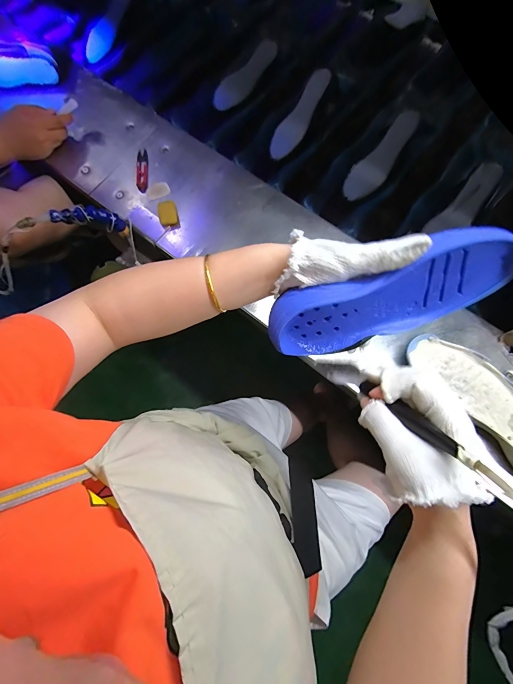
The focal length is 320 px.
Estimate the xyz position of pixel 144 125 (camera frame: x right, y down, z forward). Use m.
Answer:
(-0.248, -0.481, 0.705)

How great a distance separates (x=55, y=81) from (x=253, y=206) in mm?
573

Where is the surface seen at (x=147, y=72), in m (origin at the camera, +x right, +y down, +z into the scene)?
(-0.274, -0.681, 0.804)

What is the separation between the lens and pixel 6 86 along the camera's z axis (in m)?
0.75

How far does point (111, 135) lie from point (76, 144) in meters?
0.09

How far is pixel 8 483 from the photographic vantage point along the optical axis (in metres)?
0.17

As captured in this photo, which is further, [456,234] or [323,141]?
[323,141]

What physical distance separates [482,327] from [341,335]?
0.36 m

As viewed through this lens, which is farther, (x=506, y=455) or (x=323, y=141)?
(x=323, y=141)

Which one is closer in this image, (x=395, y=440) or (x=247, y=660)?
(x=247, y=660)

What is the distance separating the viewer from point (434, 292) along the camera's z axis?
0.32 metres

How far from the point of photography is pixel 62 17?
2.935 feet

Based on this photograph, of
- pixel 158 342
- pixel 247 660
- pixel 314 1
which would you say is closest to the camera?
pixel 247 660

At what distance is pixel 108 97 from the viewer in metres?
0.73

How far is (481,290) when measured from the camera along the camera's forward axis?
0.31 meters

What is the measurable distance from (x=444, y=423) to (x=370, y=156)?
2.005 ft

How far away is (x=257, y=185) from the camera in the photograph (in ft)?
2.13

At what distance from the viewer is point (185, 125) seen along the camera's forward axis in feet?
2.58

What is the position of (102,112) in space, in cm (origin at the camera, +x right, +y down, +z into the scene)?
(-34.7, -51.9, 72.0)

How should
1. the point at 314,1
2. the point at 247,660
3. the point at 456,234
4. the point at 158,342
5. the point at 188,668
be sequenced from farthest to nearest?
the point at 158,342 > the point at 314,1 > the point at 456,234 > the point at 247,660 > the point at 188,668

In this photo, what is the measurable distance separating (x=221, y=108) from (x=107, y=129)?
0.27m

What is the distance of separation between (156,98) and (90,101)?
0.17 metres

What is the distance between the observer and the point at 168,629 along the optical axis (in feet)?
0.53
